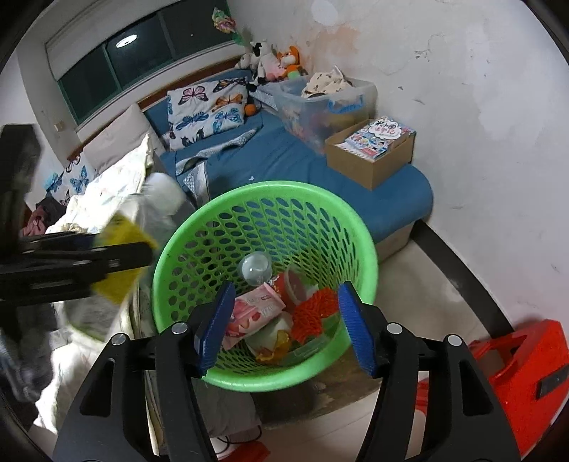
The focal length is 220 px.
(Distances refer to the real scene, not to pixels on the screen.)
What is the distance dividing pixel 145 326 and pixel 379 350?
23.2cm

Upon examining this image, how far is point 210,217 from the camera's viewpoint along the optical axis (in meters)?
0.319

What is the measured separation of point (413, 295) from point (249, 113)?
4.680ft

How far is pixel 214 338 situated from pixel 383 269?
2.890 ft

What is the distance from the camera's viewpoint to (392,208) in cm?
61.3

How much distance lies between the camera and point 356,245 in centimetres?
23.1

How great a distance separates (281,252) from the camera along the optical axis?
0.411 metres

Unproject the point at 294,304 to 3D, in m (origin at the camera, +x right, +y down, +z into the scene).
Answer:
(0.014, 0.128, 0.360)

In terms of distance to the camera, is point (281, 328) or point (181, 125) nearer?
point (281, 328)

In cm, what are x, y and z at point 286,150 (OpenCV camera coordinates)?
(-0.1, -33.7, 89.7)

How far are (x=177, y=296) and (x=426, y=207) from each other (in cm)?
76.8

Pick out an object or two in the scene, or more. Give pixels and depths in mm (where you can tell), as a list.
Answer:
- pink pouch (254, 313): 320 mm
- round green basket (270, 199): 324 mm
- clear dome lid (254, 270)

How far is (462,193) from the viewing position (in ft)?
1.750

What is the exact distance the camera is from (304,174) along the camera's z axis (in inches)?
30.07

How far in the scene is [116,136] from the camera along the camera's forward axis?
1127 mm

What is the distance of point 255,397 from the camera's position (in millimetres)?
325

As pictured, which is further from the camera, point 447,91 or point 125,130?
point 125,130

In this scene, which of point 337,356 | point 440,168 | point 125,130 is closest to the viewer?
point 337,356
